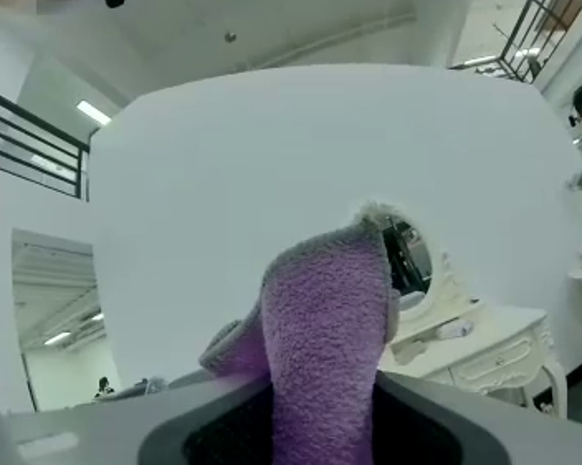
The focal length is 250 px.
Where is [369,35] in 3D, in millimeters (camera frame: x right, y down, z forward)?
(1365, -3811, 4014)

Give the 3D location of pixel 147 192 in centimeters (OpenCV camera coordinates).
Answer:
(-120.1, -34.0, 200.9)

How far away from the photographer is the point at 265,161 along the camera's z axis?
67.81 inches

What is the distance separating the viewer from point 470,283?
3.810 feet

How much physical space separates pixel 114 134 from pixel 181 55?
109.35 inches

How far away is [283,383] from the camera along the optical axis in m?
0.09

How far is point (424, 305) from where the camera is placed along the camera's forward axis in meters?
1.21

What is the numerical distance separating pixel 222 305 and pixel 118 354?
1158 mm

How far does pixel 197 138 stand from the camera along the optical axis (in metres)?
1.97

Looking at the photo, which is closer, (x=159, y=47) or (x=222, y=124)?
(x=222, y=124)

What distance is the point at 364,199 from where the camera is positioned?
1.45 m

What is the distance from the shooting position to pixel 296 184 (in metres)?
1.61

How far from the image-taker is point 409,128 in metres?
1.48

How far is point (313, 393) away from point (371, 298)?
42mm

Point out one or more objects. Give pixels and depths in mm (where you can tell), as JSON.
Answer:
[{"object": "cloth", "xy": [326, 401], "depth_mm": 79}, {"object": "mirror", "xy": [412, 260]}]

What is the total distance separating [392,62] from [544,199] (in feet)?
13.18

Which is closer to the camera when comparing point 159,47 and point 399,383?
point 399,383

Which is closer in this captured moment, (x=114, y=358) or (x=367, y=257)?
(x=367, y=257)
